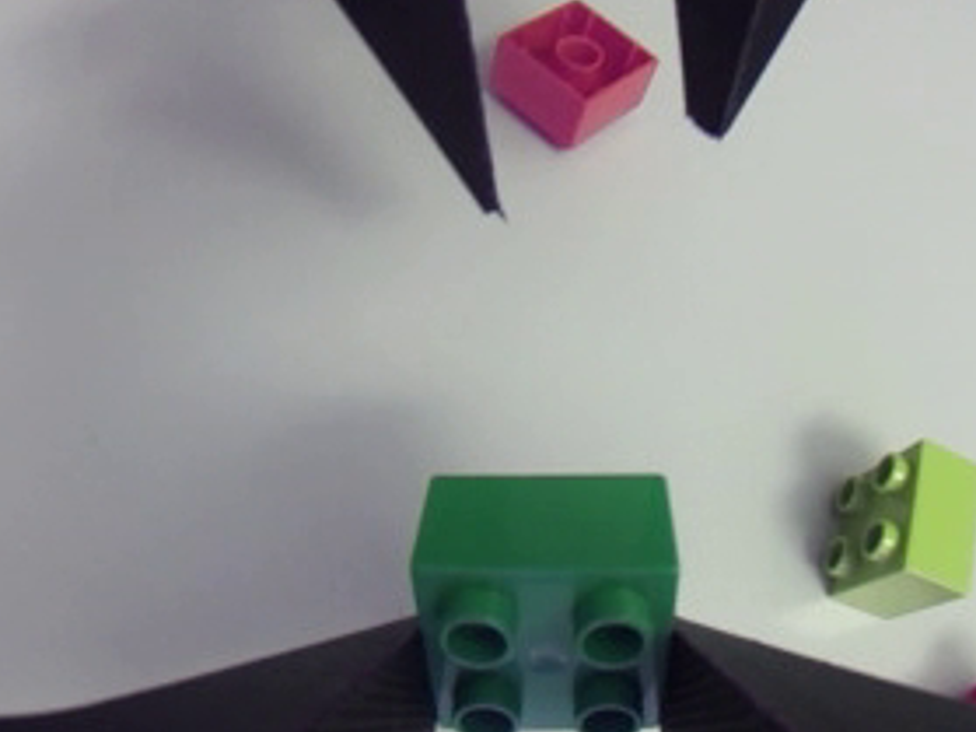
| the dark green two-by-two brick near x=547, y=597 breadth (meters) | 0.033 |
